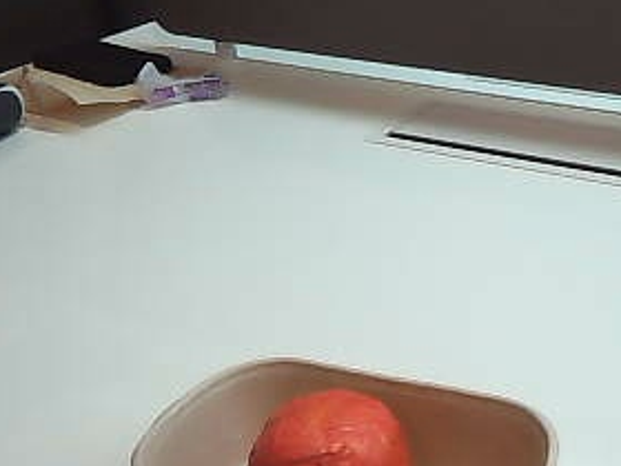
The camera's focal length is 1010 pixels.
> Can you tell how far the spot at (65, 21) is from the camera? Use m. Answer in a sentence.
The spot at (65, 21) has a depth from the camera of 1.29 metres.
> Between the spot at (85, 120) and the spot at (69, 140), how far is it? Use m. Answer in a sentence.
The real-world distance between the spot at (69, 140) and the spot at (85, 120) is approximately 0.06 metres.
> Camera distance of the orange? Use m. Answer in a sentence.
The camera sees the orange at a depth of 0.42 metres.
